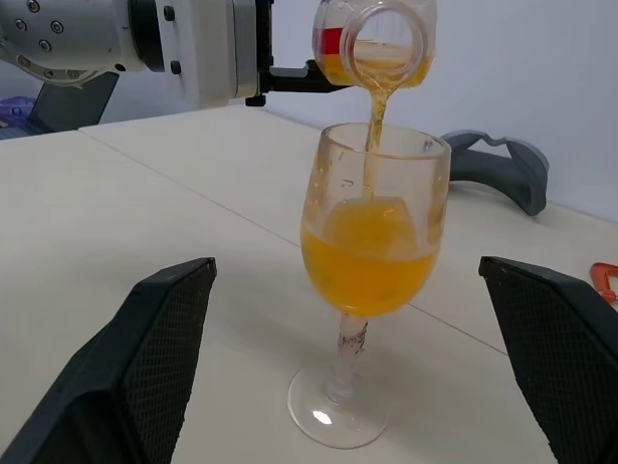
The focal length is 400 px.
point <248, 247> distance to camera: 40 centimeters
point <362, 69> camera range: 17 centimeters
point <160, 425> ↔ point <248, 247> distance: 33 centimeters
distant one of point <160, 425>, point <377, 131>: Point <377, 131>
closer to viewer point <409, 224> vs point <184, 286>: Point <184, 286>
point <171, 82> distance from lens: 18 centimeters
